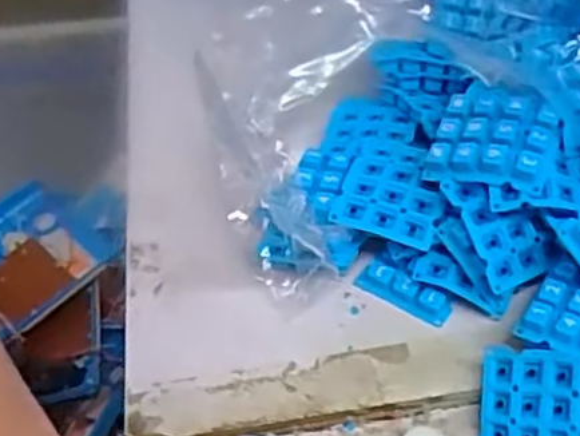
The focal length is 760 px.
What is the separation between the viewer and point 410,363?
0.353 meters

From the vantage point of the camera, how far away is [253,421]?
348 mm

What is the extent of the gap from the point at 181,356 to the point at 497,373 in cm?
15.1

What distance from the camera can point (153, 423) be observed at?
35.2cm

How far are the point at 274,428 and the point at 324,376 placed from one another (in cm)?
3.3

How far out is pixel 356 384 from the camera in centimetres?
35.0

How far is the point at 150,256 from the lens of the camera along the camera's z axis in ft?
1.354

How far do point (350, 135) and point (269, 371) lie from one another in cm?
14.1

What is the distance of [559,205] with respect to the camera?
1.087 ft

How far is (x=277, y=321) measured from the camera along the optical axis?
0.376 meters

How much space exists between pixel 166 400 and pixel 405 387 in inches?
4.38

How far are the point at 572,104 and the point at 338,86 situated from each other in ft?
0.475

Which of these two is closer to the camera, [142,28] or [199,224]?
[199,224]

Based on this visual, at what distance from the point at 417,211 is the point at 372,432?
0.108m

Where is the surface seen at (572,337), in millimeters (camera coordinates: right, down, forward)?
(123, 52, 315)

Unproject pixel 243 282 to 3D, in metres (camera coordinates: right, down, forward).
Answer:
(-0.023, 0.033, 0.392)

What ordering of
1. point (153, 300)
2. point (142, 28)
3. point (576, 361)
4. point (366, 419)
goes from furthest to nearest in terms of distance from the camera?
point (142, 28) → point (153, 300) → point (366, 419) → point (576, 361)

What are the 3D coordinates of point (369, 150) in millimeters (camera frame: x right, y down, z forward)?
(42, -35, 404)

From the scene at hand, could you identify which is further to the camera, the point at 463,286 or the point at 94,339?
the point at 94,339

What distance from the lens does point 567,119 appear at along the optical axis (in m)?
0.350

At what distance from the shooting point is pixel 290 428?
1.154 ft

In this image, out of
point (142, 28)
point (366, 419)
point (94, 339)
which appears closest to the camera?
point (366, 419)
